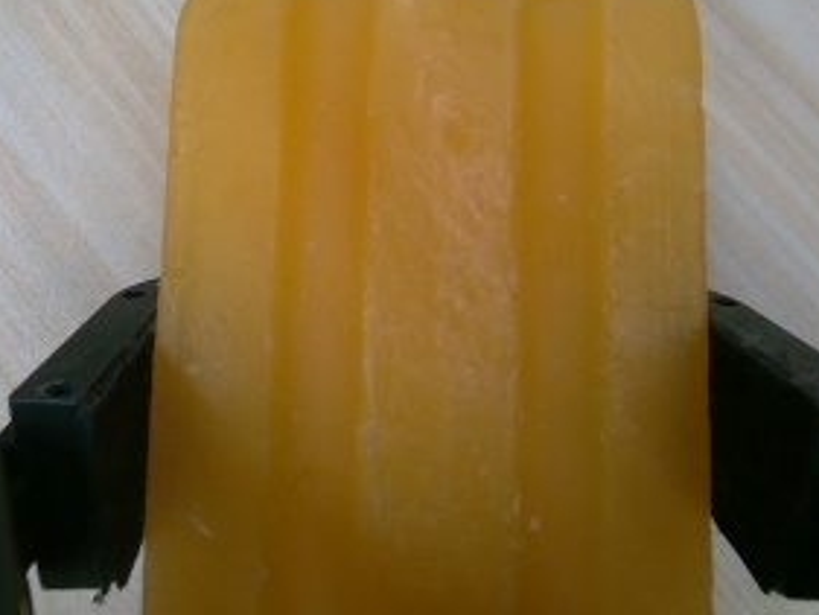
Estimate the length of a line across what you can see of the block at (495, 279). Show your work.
Actual span ~ 6.4 cm
Edge pixels: (161, 279), (706, 279)
Span in the image = 706 - 161 = 545 px
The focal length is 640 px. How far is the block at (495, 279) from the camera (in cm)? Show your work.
Depth = focal length * actual span / span in the image = 640 * 6.4 / 545 = 7.5 cm
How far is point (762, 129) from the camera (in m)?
0.117
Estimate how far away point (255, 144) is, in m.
0.074
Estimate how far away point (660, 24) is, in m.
0.077
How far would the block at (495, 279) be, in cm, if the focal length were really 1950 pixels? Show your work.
Depth = focal length * actual span / span in the image = 1950 * 6.4 / 545 = 22.9 cm
